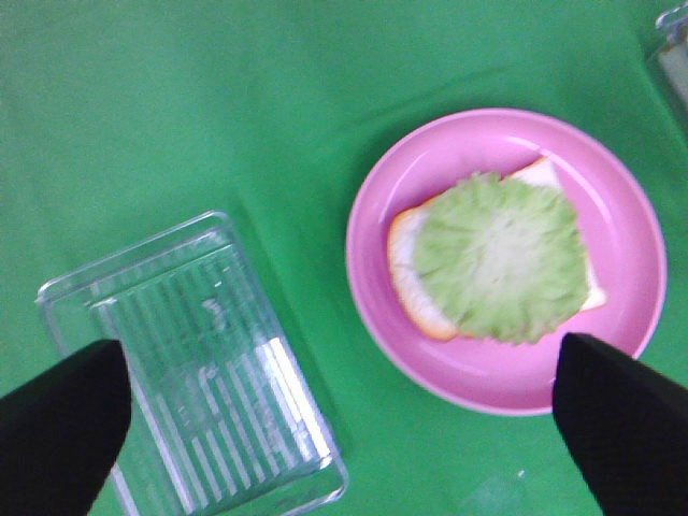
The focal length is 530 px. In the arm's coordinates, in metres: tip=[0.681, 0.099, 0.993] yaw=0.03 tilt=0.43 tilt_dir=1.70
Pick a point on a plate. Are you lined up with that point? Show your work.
Plate: at (484, 375)
Where the gripper would land: (349, 302)
Error right in the image ≈ 0.095 m
Error up in the image ≈ -0.047 m
Image right, in the arm's axes = (cos(yaw), sin(yaw)) = (cos(0.03), sin(0.03)) = (1.000, 0.030)
Image up, in the arm's axes = (-sin(yaw), cos(yaw)) = (-0.030, 1.000)
Move = error right × image right + error up × image up = 0.095 × (1.000, 0.030) + (-0.047) × (-0.030, 1.000) = (0.096, -0.044) m
Goal = tip + move = (0.681, 0.099) + (0.096, -0.044) = (0.777, 0.055) m
Distance to move = √(0.096² + (-0.044)²) = 0.106 m
Lined up (within 0.02 m)? 0.106 ≥ 0.02, so no
